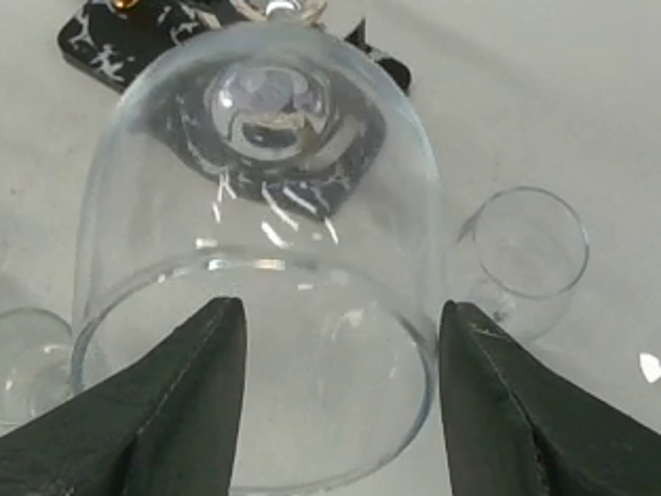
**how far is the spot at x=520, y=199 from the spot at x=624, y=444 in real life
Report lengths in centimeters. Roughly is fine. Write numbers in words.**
thirty-six centimetres

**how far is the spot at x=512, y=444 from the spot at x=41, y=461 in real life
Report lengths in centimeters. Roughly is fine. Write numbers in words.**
five centimetres

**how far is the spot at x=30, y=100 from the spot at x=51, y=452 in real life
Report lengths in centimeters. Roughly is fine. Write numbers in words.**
sixty-four centimetres

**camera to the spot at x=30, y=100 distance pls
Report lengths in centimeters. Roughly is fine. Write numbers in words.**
sixty-six centimetres

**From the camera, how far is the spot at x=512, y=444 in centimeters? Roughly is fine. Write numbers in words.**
eight centimetres

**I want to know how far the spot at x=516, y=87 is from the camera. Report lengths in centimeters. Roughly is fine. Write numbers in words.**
sixty-eight centimetres

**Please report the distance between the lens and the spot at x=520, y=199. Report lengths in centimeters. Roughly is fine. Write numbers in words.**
forty-three centimetres

